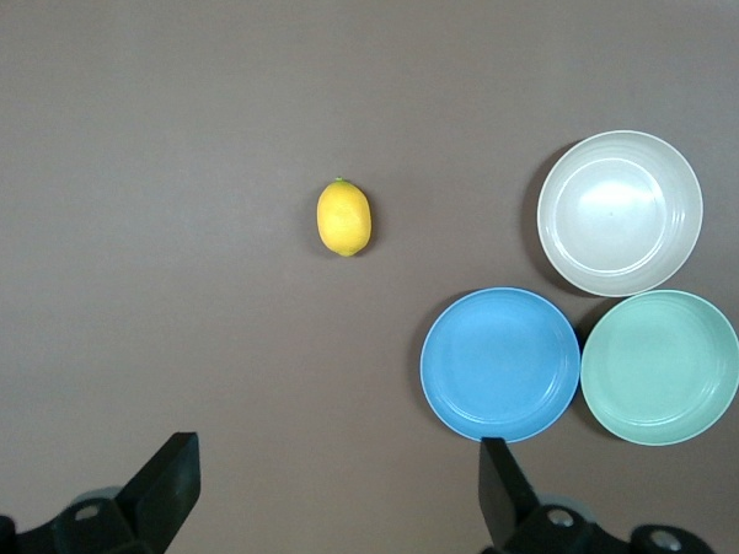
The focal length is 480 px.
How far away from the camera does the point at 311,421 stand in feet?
2.044

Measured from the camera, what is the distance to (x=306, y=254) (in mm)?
603

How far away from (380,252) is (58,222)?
0.412m

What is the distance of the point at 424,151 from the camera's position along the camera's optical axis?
587mm

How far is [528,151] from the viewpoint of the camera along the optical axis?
1.919ft

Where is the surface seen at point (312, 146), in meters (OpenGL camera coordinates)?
(-0.070, 0.161, -0.589)

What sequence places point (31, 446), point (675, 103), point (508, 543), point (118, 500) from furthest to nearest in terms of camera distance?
1. point (31, 446)
2. point (675, 103)
3. point (118, 500)
4. point (508, 543)

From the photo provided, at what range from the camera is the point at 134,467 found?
0.634 m

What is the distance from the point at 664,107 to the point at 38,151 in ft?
2.551

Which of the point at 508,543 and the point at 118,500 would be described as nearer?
the point at 508,543

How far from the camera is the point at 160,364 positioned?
0.619m

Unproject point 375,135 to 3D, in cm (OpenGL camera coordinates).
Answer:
(0.8, 17.4, -58.7)

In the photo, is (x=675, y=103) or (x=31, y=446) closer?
(x=675, y=103)

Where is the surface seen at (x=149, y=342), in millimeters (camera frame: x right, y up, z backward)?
(-286, -85, -617)

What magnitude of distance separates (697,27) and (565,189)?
0.813ft

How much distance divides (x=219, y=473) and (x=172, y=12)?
58.8 cm

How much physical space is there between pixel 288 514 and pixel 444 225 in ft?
1.430

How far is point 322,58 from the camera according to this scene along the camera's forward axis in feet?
1.899

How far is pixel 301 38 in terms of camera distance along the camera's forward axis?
22.72 inches

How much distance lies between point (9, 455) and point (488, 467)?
2.436 feet

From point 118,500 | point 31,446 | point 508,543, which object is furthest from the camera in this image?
point 31,446

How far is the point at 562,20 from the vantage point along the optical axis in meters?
0.570
